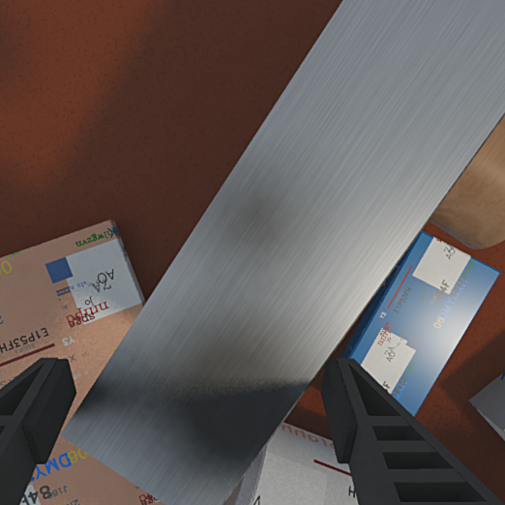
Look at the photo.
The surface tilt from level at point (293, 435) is 87 degrees.
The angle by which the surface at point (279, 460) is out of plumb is 37 degrees.
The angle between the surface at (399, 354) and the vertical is 90 degrees.
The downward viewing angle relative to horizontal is 86 degrees.
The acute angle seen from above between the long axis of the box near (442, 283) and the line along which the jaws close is 63 degrees.
